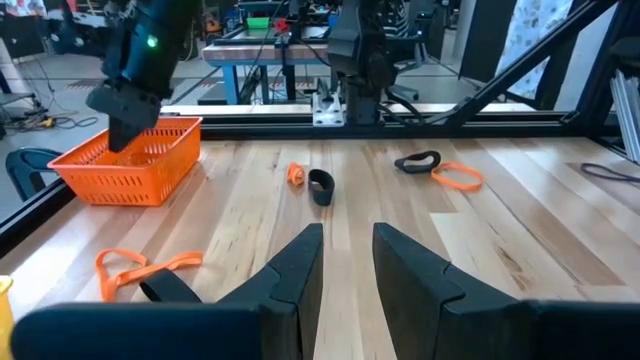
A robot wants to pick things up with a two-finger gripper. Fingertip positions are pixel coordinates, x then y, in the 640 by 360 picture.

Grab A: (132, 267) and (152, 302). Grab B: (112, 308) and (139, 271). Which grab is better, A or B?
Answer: B

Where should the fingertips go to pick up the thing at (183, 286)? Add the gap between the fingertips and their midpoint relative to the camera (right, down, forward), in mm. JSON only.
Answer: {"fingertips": [[122, 311], [158, 260]], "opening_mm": 53, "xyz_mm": [-146, 82, 259]}

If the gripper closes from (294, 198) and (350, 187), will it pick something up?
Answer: Yes

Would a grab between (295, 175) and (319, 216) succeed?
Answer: No

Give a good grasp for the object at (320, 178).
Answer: [[301, 192], [342, 188]]

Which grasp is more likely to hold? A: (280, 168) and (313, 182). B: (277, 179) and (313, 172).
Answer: B

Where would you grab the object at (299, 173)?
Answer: [[280, 179], [310, 172]]

